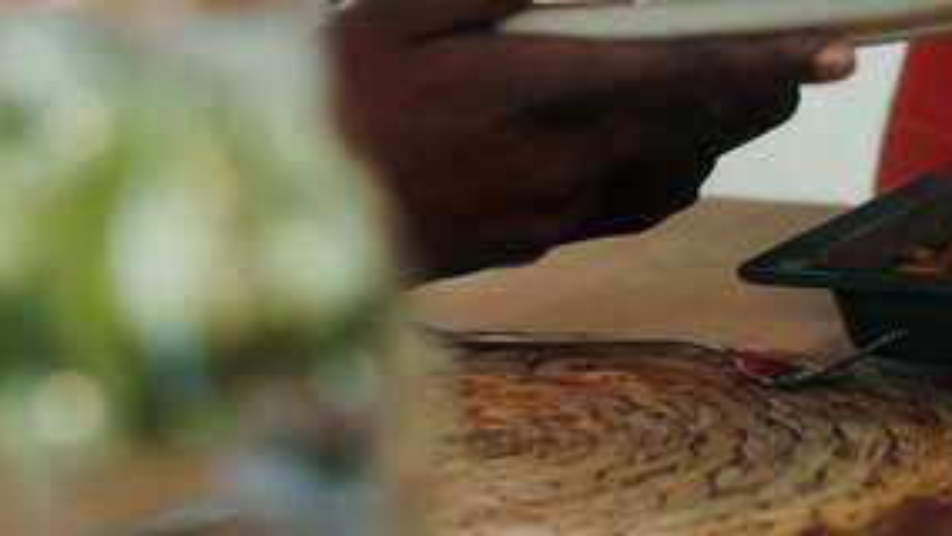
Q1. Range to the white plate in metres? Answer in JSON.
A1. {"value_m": 1.72}

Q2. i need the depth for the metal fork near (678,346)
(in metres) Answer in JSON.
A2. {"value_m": 1.85}

